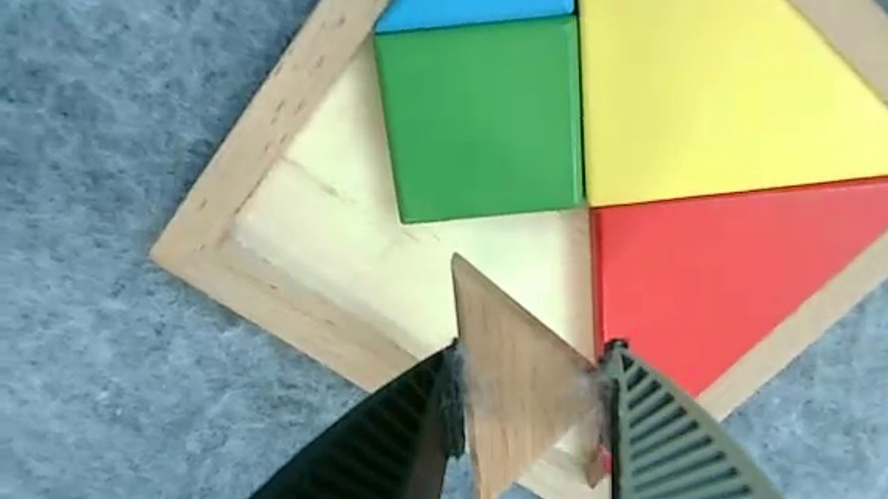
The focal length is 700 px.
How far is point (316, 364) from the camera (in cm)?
16.0
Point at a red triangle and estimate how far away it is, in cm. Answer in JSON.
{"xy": [735, 268], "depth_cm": 14.4}
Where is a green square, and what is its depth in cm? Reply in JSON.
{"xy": [483, 120], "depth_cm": 12.8}
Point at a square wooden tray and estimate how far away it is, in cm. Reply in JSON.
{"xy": [269, 127], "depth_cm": 12.8}
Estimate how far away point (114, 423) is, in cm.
16.3
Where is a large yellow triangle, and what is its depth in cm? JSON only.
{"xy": [720, 47], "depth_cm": 12.5}
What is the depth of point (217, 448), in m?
0.17
